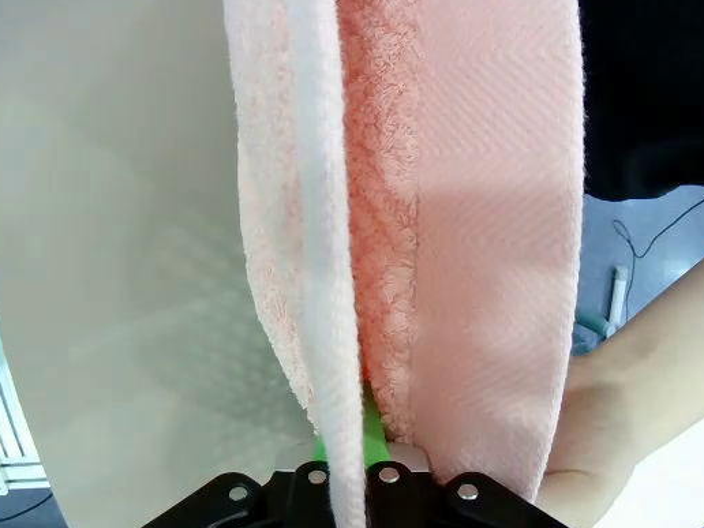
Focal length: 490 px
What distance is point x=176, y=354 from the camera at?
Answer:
47.0 centimeters
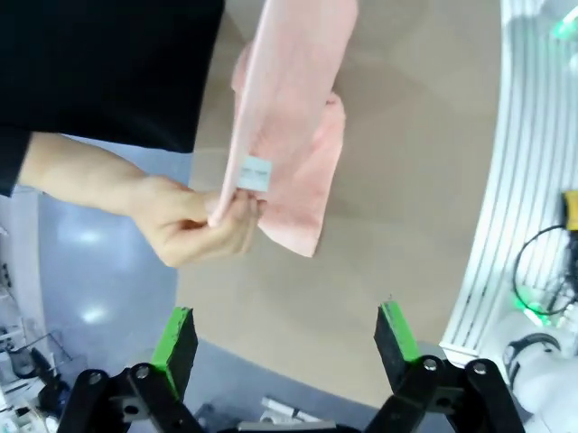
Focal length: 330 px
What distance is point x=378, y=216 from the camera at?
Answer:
57.0 centimeters
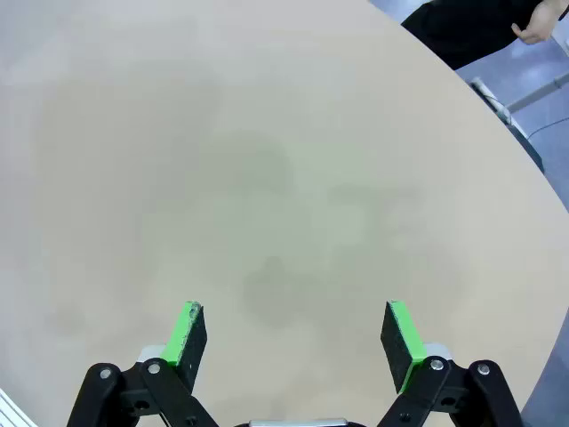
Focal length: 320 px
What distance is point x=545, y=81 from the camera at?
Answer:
154.8 centimeters
